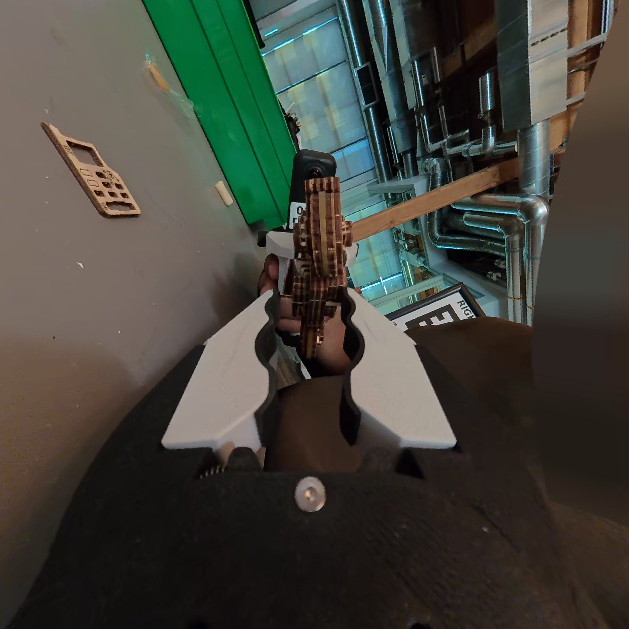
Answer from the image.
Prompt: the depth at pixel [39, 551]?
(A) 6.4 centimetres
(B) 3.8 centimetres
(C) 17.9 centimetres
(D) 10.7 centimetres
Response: (A)

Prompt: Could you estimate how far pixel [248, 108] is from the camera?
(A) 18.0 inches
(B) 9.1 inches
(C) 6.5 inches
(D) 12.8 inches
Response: (D)

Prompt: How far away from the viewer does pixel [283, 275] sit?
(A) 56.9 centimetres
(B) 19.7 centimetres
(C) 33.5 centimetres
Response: (B)

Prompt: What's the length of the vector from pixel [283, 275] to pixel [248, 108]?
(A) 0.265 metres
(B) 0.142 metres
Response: (A)

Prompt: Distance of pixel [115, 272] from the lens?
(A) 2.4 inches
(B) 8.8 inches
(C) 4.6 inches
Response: (C)

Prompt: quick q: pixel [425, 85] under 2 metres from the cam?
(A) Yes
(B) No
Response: (B)

